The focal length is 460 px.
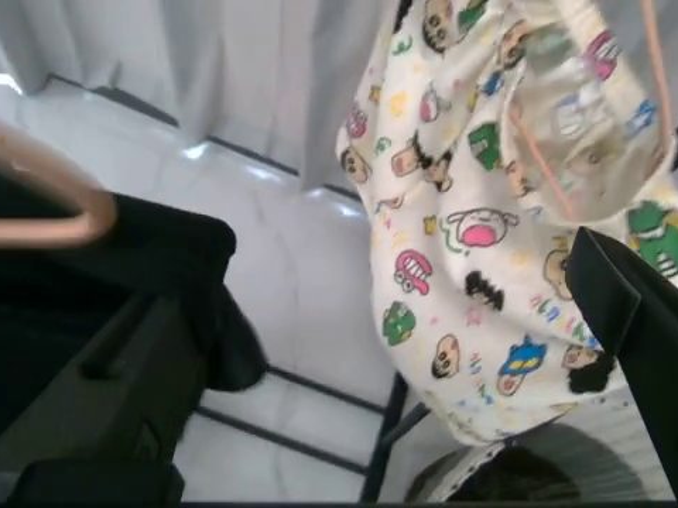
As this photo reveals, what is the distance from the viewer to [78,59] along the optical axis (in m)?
1.450

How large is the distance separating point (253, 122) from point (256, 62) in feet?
0.646

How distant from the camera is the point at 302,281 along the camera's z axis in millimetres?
1285

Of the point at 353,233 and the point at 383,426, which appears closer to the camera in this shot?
the point at 383,426

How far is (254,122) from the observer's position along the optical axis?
4.704ft

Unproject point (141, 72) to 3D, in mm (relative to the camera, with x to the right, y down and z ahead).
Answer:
(-615, -570, 1465)

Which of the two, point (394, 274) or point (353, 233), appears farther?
point (353, 233)

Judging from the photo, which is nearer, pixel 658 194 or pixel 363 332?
pixel 658 194

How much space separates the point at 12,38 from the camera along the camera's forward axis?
53.69 inches

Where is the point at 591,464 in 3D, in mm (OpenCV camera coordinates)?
(512, 429, 887)

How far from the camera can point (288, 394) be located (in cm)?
110.7

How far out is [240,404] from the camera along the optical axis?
107.6 cm

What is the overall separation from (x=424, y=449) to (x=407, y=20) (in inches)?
37.19

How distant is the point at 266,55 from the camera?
4.122 feet

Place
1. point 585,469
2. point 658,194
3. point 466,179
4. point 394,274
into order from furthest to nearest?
point 585,469, point 394,274, point 466,179, point 658,194

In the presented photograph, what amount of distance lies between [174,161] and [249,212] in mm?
295

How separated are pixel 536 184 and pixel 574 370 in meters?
0.146

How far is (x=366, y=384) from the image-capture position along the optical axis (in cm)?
114.9

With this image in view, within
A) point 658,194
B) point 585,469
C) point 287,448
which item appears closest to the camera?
point 658,194

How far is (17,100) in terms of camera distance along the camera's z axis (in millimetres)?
1464

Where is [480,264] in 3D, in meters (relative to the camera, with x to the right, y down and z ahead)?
(0.120, 0.009, 0.379)

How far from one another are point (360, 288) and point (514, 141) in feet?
3.237

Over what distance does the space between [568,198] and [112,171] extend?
4.502 feet
